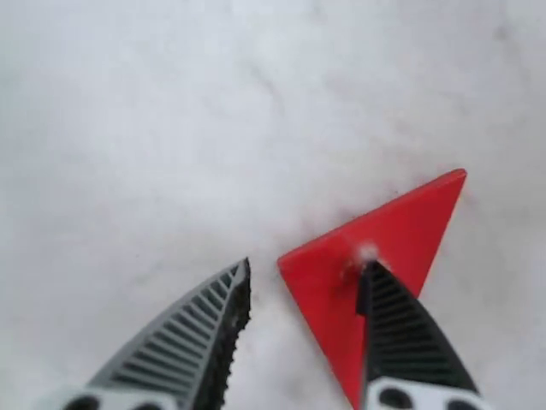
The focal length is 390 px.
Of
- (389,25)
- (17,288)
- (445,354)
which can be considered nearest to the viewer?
(445,354)

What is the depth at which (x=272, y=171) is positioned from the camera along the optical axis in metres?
0.13

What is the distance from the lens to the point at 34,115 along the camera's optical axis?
5.32 inches

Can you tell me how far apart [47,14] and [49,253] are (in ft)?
0.27

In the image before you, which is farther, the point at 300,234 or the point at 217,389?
the point at 300,234

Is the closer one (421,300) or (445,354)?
(445,354)

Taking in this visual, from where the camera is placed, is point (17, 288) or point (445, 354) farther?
point (17, 288)

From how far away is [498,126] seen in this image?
128mm

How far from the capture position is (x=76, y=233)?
141mm

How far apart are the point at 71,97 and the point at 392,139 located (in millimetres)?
110

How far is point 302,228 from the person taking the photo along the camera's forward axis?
13.7 cm

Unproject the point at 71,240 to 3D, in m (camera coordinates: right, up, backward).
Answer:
(-0.074, -0.013, -0.142)

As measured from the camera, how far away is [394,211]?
0.407 ft

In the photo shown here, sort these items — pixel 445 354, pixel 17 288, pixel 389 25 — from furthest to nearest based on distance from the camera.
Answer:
pixel 17 288
pixel 389 25
pixel 445 354

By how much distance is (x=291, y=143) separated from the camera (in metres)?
0.13

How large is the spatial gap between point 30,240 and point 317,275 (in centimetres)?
10.5

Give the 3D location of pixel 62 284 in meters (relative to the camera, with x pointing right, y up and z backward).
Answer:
(-0.079, -0.030, -0.145)

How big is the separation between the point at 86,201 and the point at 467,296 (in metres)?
0.14

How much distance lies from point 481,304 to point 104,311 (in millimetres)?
137

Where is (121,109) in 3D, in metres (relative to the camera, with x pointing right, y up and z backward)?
(-0.052, 0.033, -0.133)

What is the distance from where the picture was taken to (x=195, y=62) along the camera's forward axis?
0.13 metres

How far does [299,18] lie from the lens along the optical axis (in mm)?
125

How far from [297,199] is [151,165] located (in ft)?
0.17
